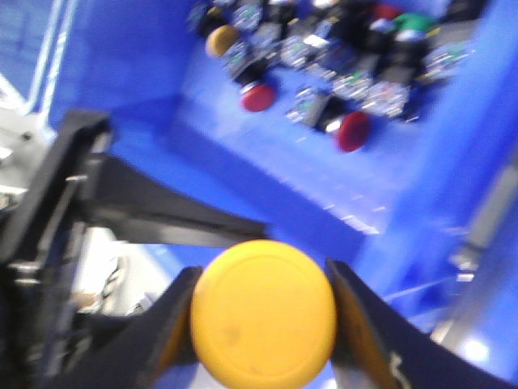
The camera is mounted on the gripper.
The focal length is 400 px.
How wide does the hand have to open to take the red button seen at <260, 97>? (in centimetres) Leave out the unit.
3.6
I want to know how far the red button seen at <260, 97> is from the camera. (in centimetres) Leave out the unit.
42.2
